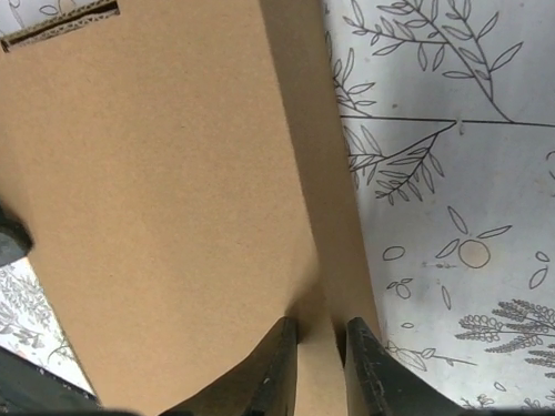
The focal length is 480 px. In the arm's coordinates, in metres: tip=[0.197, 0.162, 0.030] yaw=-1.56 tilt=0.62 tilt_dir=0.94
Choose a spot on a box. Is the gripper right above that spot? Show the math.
Box: at (147, 114)
Spot straight below the gripper: (320, 326)
Gap right in the image ≈ -0.047 m
Gap up in the image ≈ 0.062 m
Image right, in the arm's axes = (cos(yaw), sin(yaw)) = (cos(-1.56), sin(-1.56)) = (0.011, -1.000)
Image up, in the arm's axes = (-sin(yaw), cos(yaw)) = (1.000, 0.011)
Move = gap right * image right + gap up * image up = -0.047 * (0.011, -1.000) + 0.062 * (1.000, 0.011) = (0.061, 0.048) m
Goal = tip + move = (0.197, 0.162) + (0.061, 0.048) = (0.258, 0.210) m
Distance to move = sqrt(0.061^2 + 0.048^2) = 0.078 m
Lined up (within 0.02 m)? 0.078 >= 0.02, so no
